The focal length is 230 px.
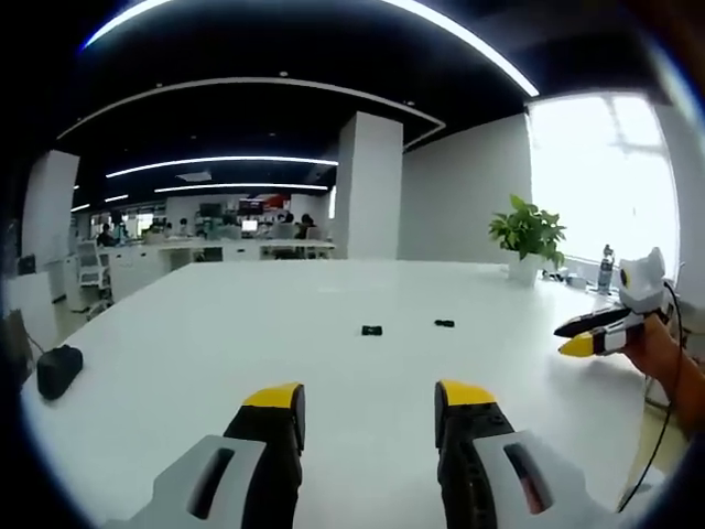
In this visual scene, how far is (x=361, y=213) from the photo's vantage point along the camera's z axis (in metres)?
2.689

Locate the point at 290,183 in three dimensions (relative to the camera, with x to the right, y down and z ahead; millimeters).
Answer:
(-1771, -2277, 5152)

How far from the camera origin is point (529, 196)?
1.836 m

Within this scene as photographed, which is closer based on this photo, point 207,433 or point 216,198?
point 207,433

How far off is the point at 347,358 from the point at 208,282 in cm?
49.4

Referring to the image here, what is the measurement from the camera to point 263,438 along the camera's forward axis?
0.061 m

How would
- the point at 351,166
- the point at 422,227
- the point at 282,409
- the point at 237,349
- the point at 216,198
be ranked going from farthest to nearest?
the point at 216,198, the point at 422,227, the point at 351,166, the point at 237,349, the point at 282,409

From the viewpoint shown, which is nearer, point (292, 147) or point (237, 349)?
point (237, 349)

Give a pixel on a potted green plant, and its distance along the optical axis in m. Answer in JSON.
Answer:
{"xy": [529, 237], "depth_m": 0.734}

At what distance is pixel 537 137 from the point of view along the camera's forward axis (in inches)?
66.50

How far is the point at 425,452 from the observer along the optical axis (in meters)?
0.125

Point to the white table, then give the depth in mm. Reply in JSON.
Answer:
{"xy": [275, 331], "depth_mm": 309}

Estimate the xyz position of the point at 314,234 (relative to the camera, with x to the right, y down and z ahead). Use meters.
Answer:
(-0.912, -0.808, 4.256)

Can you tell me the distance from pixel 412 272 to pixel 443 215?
8.043ft

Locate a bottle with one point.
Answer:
(605,268)

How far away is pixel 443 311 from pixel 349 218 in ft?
7.773

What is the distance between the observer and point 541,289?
2.323 feet

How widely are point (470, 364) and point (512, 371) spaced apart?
55 millimetres

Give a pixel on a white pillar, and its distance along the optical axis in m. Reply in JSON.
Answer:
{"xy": [369, 185], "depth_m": 2.634}

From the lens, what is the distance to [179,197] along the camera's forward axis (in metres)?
4.369

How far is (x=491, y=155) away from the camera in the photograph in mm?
2150
